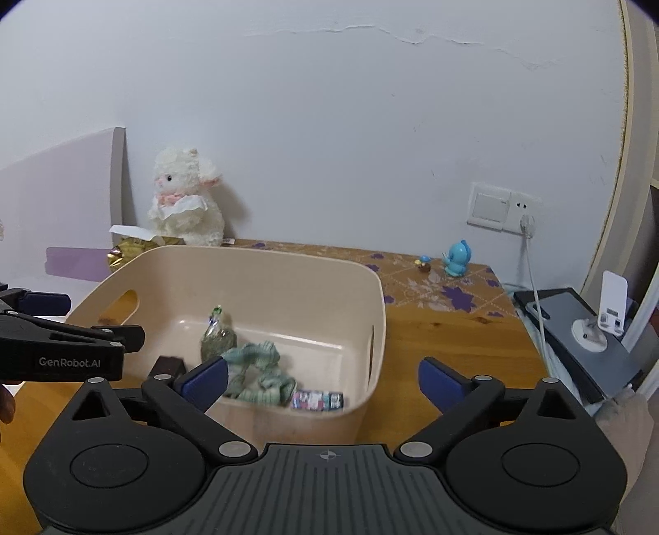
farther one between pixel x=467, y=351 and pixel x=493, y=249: Pixel x=493, y=249.
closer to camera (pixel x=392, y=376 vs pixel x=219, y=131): Pixel x=392, y=376.
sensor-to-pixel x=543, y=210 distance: 54.3 cm.
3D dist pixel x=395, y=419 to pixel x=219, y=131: 60.2 cm.
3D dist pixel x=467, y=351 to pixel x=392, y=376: 12.3 cm.
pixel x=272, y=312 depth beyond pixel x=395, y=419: 8.3 cm.
